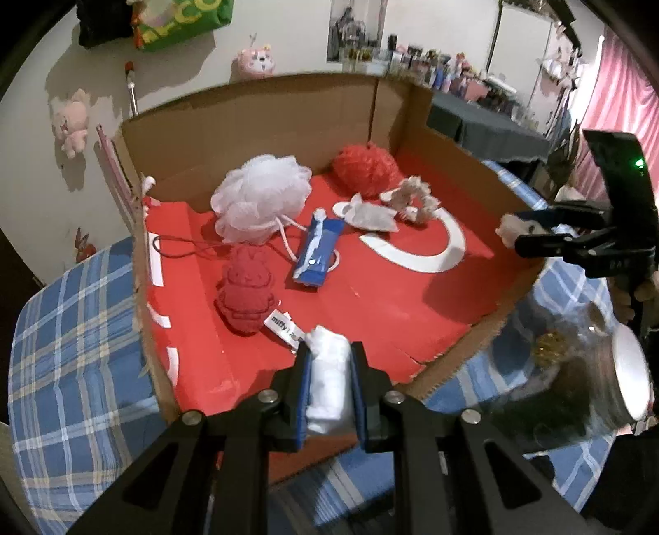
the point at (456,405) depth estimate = 6.1in.
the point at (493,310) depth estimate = 7.6in.
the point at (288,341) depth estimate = 6.8in.
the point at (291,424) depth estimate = 2.8in.
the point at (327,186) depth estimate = 11.7in.
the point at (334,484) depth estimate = 4.8in.
